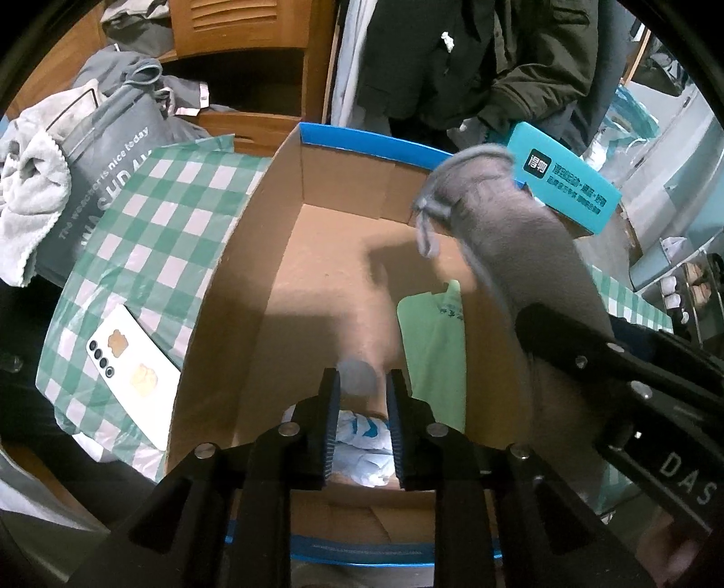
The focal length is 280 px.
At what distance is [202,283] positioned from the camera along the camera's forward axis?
10.30 inches

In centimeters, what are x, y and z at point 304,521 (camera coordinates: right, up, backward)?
(-3.6, -14.1, -13.8)

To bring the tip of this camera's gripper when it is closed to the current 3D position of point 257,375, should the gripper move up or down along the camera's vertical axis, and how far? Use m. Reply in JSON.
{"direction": "down", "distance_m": 0.027}

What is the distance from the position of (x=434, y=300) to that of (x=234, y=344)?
19.0 cm

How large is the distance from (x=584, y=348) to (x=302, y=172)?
0.279m

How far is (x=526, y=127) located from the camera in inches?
14.14

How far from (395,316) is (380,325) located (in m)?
0.018

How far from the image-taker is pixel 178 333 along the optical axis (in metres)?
0.237

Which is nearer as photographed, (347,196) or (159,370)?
(159,370)

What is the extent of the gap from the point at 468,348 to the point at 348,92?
0.554 meters

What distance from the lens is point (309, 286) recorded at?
0.267m

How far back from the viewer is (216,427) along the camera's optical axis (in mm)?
166

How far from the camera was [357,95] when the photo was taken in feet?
1.459

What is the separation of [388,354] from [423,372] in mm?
37

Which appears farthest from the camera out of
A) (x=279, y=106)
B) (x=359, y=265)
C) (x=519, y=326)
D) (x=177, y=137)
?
(x=279, y=106)

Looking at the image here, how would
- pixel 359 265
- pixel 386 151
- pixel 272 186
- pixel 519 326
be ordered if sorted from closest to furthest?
pixel 519 326 < pixel 272 186 < pixel 386 151 < pixel 359 265

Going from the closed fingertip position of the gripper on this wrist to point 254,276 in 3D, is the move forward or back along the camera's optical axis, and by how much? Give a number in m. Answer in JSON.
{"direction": "forward", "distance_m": 0.077}

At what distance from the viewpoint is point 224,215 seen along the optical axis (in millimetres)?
291

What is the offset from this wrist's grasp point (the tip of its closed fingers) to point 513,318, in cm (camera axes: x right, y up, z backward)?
(6.7, 2.9, 2.2)

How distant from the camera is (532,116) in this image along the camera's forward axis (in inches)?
13.29

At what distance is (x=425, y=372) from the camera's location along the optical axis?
0.797 feet

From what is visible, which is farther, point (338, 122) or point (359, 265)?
point (338, 122)

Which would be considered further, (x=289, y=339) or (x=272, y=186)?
(x=289, y=339)

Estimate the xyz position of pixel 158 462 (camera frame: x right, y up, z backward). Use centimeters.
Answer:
(-18.9, -14.7, -17.6)

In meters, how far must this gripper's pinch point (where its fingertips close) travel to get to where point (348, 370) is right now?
0.114

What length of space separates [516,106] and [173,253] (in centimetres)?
57.3

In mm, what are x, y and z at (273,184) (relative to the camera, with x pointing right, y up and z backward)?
(-69, 96, -199)
